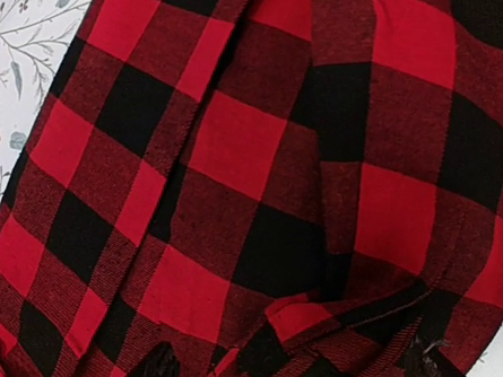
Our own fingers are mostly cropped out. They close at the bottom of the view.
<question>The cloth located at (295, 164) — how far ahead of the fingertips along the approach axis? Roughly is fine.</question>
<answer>Around 9 cm to go.</answer>
